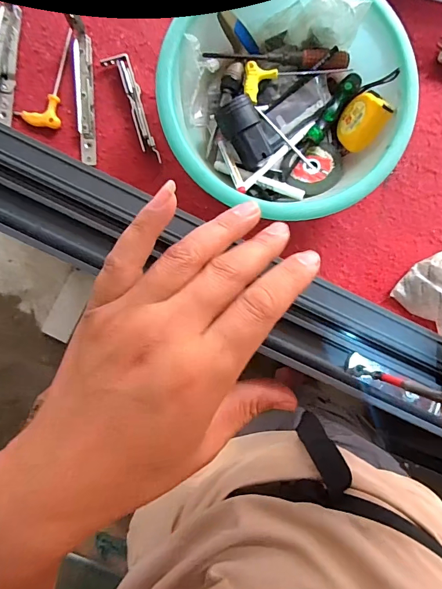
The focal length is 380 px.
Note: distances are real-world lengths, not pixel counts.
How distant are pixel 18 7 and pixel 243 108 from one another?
1.225ft

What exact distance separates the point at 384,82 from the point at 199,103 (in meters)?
0.253

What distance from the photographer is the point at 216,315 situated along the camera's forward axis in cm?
19.1

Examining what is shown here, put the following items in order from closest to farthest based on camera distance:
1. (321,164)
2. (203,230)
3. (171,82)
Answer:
(203,230), (171,82), (321,164)

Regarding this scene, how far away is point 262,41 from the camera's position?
0.552m

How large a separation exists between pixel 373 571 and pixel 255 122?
1.614 feet

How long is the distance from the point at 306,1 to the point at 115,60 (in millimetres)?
274

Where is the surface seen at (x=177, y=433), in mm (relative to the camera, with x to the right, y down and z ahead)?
(-20, 64, 173)

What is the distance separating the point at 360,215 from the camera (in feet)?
1.881

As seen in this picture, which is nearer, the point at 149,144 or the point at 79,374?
the point at 79,374

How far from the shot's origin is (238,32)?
1.674 ft

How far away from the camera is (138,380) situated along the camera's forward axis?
0.572 ft

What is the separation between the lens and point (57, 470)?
0.580 ft

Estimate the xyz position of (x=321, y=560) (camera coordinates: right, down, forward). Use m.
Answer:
(0.068, 0.181, 0.256)

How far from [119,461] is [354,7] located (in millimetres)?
566

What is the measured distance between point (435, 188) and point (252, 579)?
1.879 ft

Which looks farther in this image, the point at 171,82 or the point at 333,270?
the point at 333,270

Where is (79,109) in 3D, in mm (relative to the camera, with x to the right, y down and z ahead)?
(-204, -268, 543)

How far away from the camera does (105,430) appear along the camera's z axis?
17.4cm

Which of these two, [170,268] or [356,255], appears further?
[356,255]

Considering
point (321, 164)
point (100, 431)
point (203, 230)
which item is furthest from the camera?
point (321, 164)

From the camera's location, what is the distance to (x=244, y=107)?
0.498m

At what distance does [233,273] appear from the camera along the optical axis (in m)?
0.194
